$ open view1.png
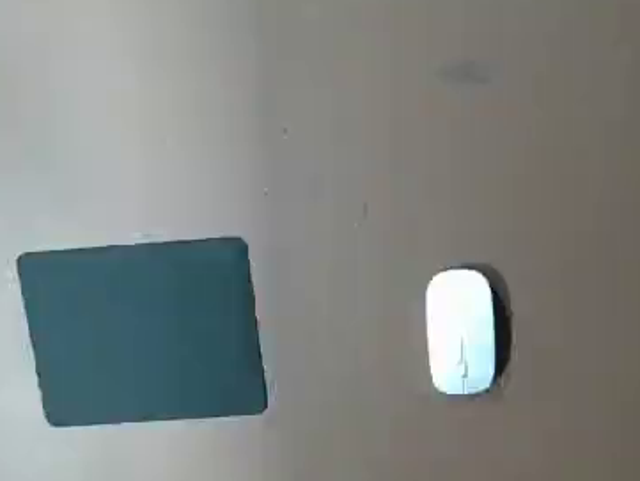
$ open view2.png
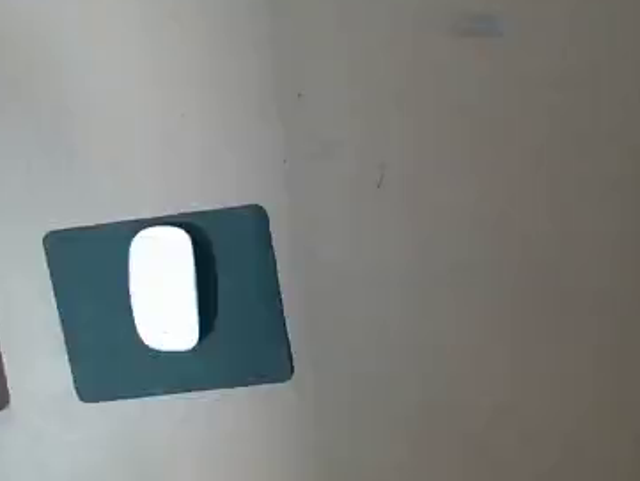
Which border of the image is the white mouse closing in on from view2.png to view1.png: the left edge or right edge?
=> right edge
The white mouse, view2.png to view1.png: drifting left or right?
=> right
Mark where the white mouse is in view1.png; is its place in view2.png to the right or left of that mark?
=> left
